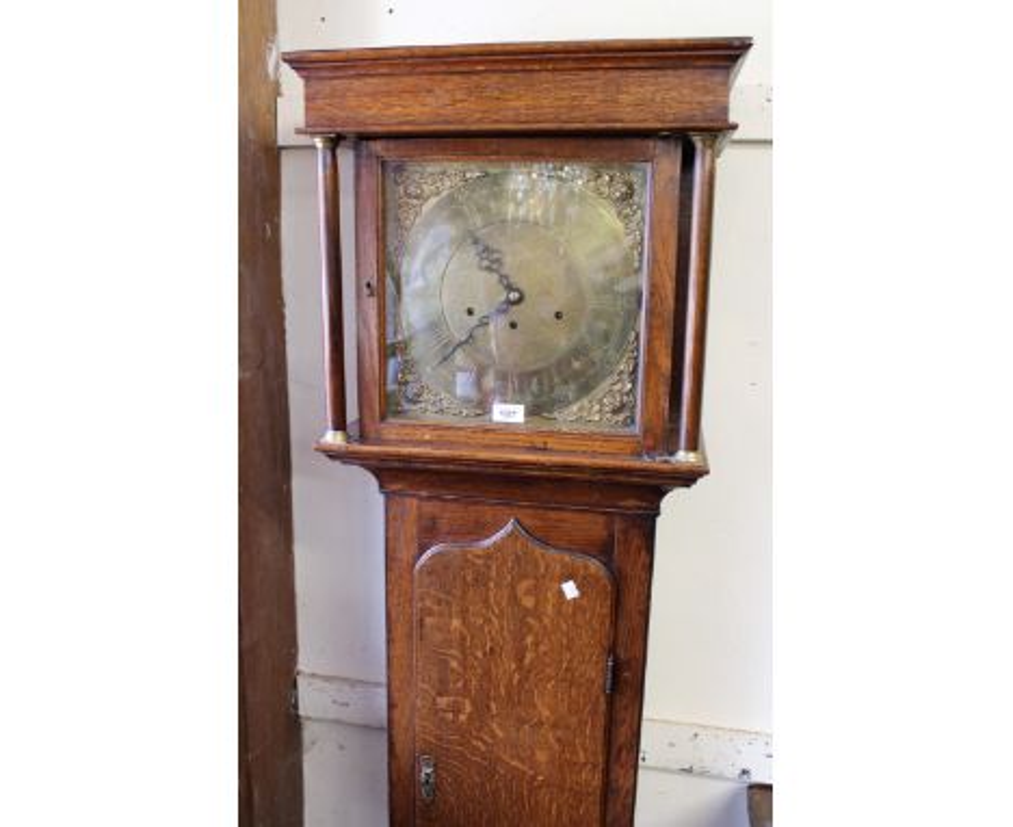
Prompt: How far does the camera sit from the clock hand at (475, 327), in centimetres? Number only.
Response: 121.7

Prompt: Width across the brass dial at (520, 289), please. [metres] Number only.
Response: 0.283

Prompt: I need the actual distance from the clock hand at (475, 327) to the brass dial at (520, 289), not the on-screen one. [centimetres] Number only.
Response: 6.9

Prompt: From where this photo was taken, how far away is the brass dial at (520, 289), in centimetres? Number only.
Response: 119.7

